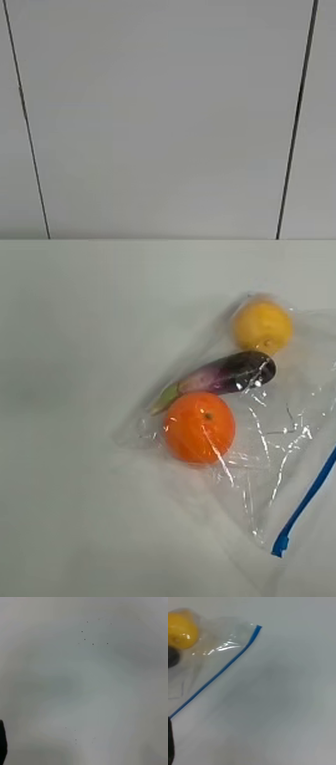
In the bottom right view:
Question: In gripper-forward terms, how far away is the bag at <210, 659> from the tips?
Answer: The bag at <210, 659>: 38.5 centimetres.

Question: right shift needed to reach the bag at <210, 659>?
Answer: No.

